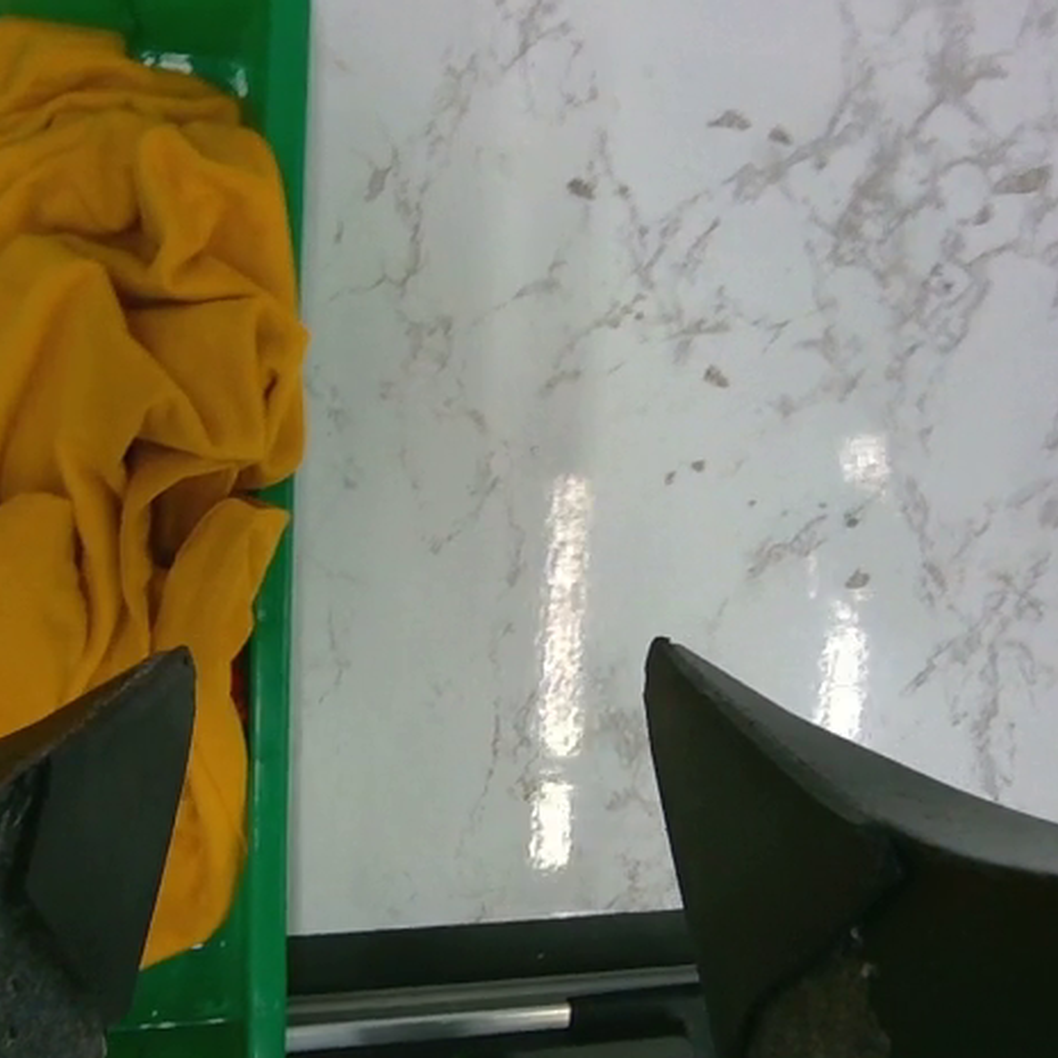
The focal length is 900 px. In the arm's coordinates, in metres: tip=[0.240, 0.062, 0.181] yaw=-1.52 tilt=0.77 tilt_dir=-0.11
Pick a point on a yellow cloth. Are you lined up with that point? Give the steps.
Yellow cloth: pixel (44, 529)
Where the gripper would land, going straight down: (347, 542)
Gap right in the picture ≈ -0.077 m
Gap up in the picture ≈ 0.017 m
Picture right, in the arm's axes = (cos(yaw), sin(yaw)) = (cos(-1.52), sin(-1.52)) = (0.051, -0.999)
Picture up, in the arm's axes = (-sin(yaw), cos(yaw)) = (0.999, 0.051)
Move = gap right × picture right + gap up × picture up = -0.077 × (0.051, -0.999) + 0.017 × (0.999, 0.051) = (0.013, 0.078) m
Goal = tip + move = (0.240, 0.062) + (0.013, 0.078) = (0.253, 0.140) m
Length of the move = √(0.013² + 0.078²) = 0.079 m
Lined up (within 0.02 m)? 0.079 ≥ 0.02, so no
